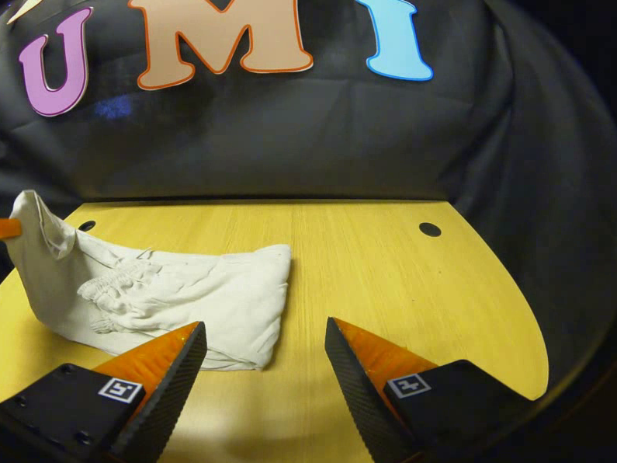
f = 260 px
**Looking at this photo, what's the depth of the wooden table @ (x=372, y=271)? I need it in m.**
0.43

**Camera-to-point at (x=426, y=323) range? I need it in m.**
0.33

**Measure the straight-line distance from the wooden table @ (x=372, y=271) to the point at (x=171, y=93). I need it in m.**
0.57

